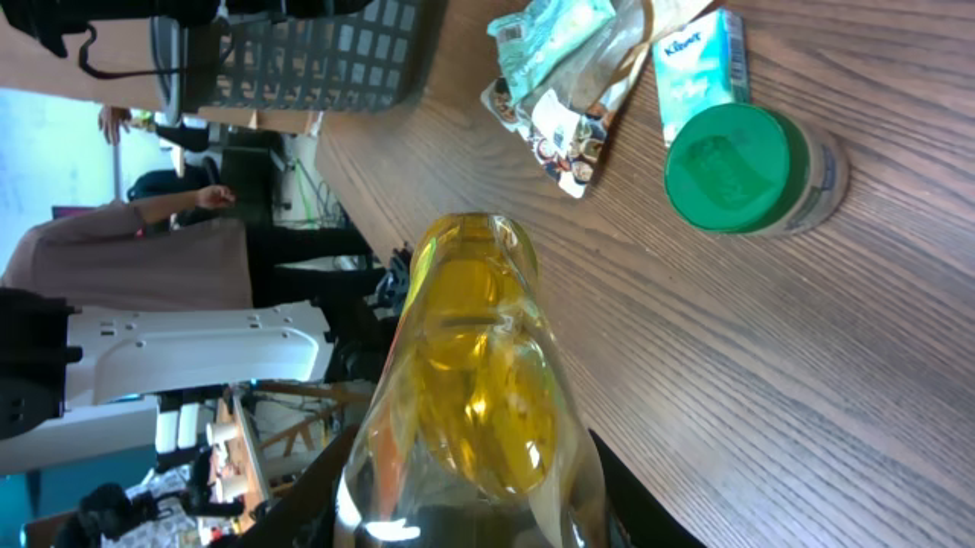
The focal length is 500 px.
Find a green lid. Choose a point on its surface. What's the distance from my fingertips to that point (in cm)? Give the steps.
Where the fingertips would meet: at (482, 453), depth ≈ 9.5 cm
Green lid: at (736, 169), depth ≈ 24.3 cm
Forward = object depth - fingertip depth = 24.3 - 9.5 = 14.8 cm
Right of the fingertips ≈ 12.5 cm
Down from the fingertips ≈ -8.5 cm
Distance = sqrt(forward^2 + right^2 + down^2) = sqrt(14.8^2 + 12.5^2 + (-8.5)^2) = 21.2 cm
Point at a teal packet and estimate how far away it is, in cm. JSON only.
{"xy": [540, 35], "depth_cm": 40.3}
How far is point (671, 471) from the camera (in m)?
0.370
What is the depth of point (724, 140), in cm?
24.8
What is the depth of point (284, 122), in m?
0.895
